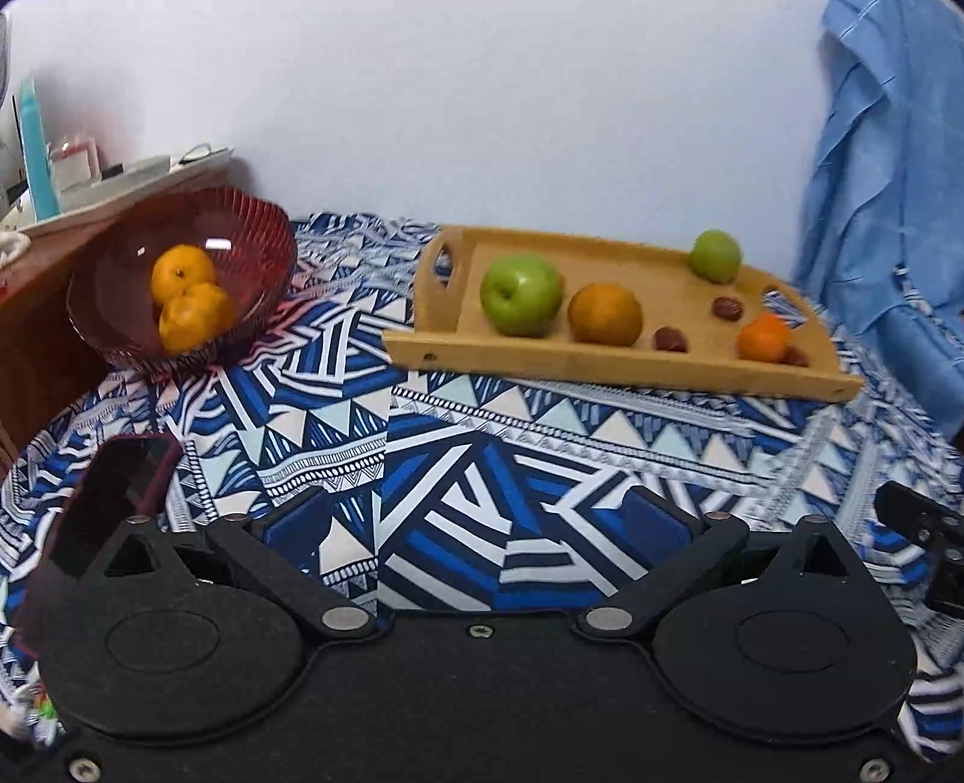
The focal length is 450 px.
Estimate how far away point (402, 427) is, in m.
0.25
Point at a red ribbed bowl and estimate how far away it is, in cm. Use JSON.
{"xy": [259, 265], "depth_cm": 36.4}
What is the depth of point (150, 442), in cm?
22.3
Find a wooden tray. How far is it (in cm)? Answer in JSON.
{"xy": [603, 374], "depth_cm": 28.2}
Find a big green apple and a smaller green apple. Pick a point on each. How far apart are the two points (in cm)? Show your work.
Big green apple: pixel (522, 294), depth ≈ 28.6 cm
Smaller green apple: pixel (716, 255), depth ≈ 42.2 cm
Gap across the image ≈ 23.9 cm
Depth gap = 42.2 - 28.6 = 13.6 cm
Straight-line distance = √(gap across the image² + depth gap²) = √(23.9² + 13.6²) = 27.5 cm
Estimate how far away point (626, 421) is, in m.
0.26
